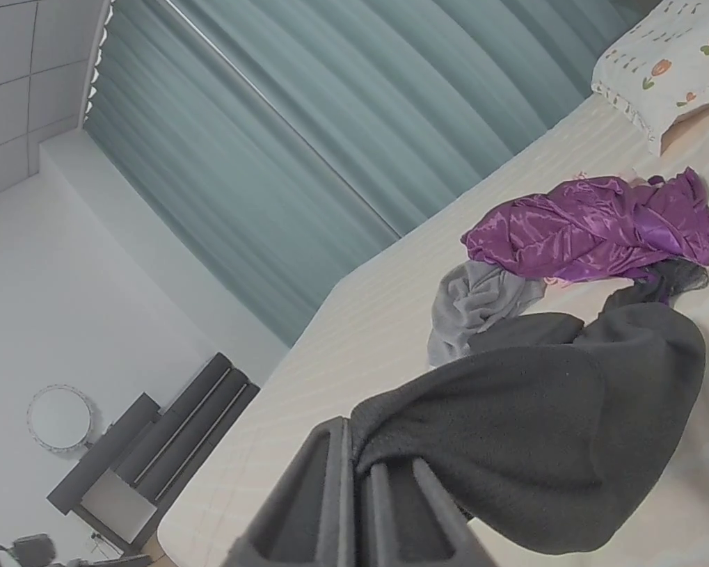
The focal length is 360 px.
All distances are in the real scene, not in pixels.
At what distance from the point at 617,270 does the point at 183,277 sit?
9.808 feet

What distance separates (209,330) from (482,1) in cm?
284.8

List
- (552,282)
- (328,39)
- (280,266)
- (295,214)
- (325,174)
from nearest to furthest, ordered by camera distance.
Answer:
1. (552,282)
2. (328,39)
3. (325,174)
4. (295,214)
5. (280,266)

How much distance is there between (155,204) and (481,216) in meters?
2.780

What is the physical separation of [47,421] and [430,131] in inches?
124.83

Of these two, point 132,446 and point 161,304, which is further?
point 161,304

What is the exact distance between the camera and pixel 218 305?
2.953 metres

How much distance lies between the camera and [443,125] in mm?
1572

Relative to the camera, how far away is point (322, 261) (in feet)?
7.885

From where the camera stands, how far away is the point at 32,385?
208.7cm

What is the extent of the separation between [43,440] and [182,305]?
149.4 centimetres

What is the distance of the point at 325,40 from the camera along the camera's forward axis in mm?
1508

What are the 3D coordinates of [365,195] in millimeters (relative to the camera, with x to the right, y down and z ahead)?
(64, -489, 1969)

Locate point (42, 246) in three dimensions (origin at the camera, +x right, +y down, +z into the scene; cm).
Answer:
(-263.3, -23.4, 243.0)

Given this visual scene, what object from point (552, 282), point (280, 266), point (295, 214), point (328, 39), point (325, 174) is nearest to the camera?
point (552, 282)

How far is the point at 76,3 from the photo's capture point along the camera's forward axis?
152.7 centimetres

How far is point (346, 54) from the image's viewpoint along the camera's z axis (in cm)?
152.1

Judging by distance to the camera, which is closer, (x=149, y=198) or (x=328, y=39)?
(x=328, y=39)

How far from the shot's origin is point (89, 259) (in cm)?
266.5

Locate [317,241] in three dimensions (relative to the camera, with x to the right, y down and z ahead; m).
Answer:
(-0.239, -0.271, 2.318)

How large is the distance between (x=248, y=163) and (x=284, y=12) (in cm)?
95.7

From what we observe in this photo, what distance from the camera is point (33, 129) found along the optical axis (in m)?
2.111

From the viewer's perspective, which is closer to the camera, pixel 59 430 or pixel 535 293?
pixel 535 293
